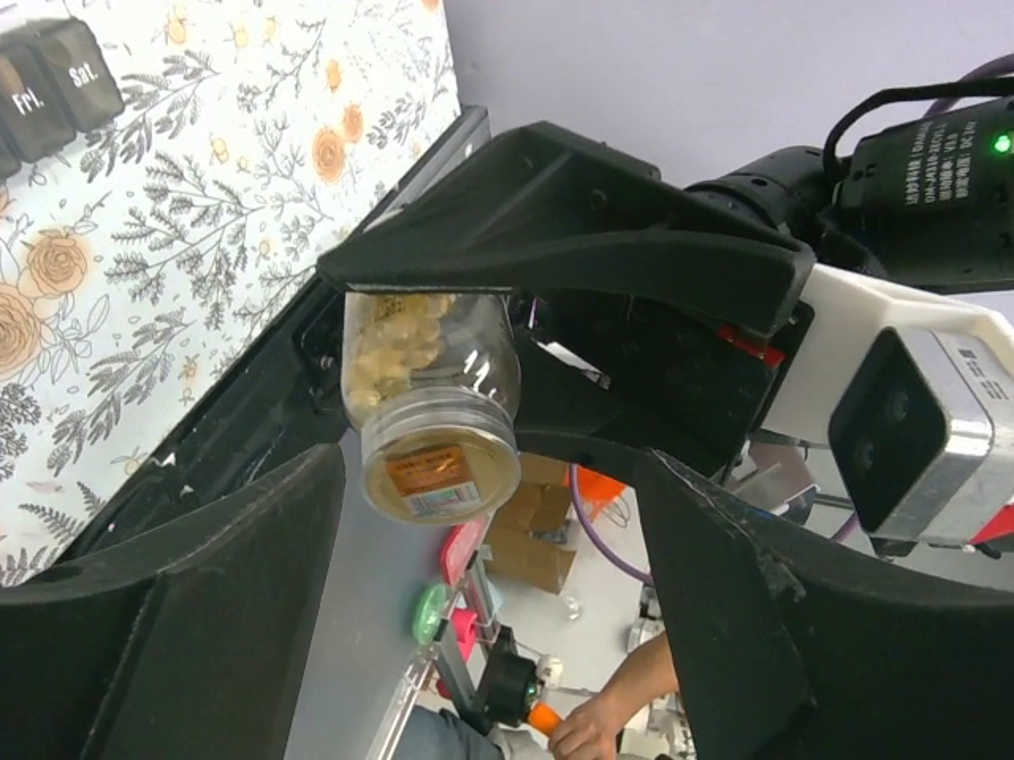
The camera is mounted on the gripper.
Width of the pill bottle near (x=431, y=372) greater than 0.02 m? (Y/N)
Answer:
Y
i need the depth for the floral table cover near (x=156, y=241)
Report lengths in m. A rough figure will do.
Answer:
0.33 m
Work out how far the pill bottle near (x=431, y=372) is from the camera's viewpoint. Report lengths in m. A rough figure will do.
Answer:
0.15 m
